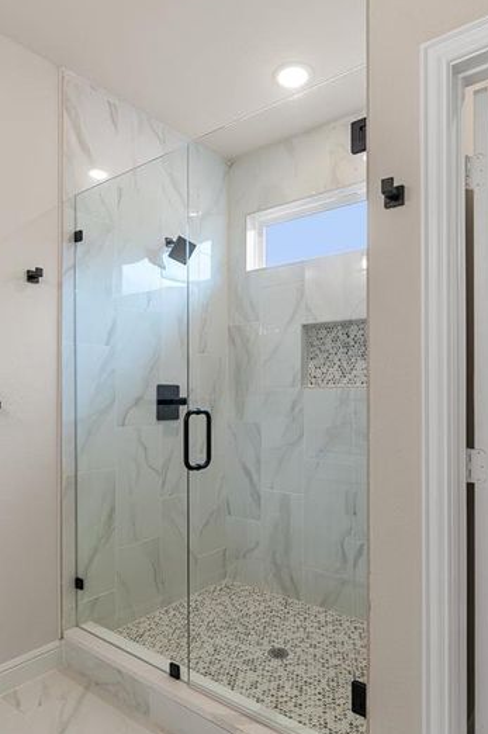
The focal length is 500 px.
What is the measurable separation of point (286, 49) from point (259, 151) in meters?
0.66

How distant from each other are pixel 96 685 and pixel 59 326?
59.5 inches

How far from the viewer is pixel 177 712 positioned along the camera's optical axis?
1696 mm

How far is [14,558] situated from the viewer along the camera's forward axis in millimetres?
2036

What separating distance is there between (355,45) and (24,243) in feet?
5.36

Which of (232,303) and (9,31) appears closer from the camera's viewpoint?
(9,31)

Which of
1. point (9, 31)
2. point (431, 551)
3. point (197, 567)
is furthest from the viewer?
point (197, 567)

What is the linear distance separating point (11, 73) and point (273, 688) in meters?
2.65

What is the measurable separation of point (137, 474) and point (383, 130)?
6.02ft

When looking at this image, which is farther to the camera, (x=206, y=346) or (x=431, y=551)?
(x=206, y=346)

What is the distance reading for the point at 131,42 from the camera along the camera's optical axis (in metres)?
2.15

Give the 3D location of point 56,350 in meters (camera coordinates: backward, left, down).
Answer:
(-2.25, 0.84, -0.07)

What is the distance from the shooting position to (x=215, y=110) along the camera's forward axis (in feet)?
8.75

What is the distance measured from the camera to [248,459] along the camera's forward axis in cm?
277

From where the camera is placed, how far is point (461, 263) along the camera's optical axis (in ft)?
4.00

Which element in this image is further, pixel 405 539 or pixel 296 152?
pixel 296 152

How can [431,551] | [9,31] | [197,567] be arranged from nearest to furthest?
[431,551]
[9,31]
[197,567]

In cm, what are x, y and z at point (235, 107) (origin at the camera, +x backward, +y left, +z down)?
(-265, 4, -134)

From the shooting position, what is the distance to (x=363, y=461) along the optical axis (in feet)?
7.55

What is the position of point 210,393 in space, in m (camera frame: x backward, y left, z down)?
(-2.68, 0.18, 0.14)

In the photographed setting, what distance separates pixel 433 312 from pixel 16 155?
71.6 inches

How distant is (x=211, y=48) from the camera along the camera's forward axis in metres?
2.19

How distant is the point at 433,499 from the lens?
1.18 metres
